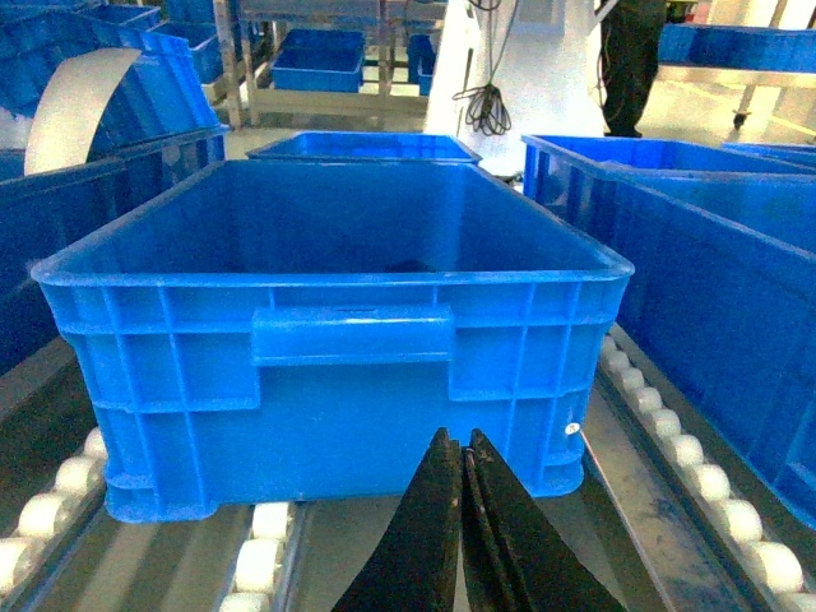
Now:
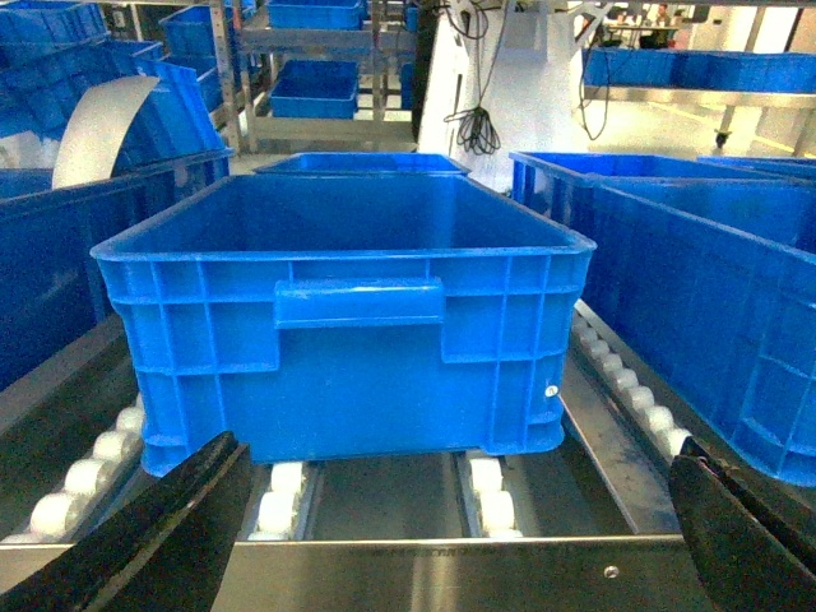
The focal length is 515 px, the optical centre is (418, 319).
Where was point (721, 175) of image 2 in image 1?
[750, 167]
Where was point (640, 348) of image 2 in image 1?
[664, 363]
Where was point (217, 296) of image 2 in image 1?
[185, 325]
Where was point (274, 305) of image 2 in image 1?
[252, 338]
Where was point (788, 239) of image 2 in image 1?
out of view
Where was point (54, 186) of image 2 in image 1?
[25, 171]
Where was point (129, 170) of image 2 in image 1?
[108, 152]
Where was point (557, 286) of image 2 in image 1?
[587, 316]
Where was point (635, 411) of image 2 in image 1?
[659, 438]
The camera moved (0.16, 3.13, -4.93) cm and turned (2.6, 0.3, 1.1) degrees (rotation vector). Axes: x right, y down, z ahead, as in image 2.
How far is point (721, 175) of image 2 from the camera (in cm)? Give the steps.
Match in image 1: (750, 167)
Lens distortion: small
Corrected for the turn = (750, 167) rotated by (-2.6, -0.3, -1.1) degrees = (739, 186)
Disparity in x = 739 - 721 = 18 px
Pixels from centre = 739 - 418 = 321 px
Depth = (focal length * move right - pixels from centre * move ahead) / disparity = (515 * 0.16 - 321 * (-4.93)) / 18 = (82.4 - (-1582.53)) / 18 = 1664.93 / 18 = 92.5 cm
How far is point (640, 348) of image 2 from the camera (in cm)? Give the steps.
Match in image 1: (664, 363)
Lens distortion: small
Corrected for the turn = (664, 363) rotated by (-2.6, -0.3, -1.1) degrees = (663, 382)
Disparity in y = 382 - 348 = 34 px
Pixels from centre = 382 - 319 = 63 px
Depth = (focal length * move down - pixels from centre * move ahead) / disparity = (515 * 3.13 - 63 * (-4.93)) / 34 = (1611.95 - (-310.59)) / 34 = 1922.54 / 34 = 56.5 cm
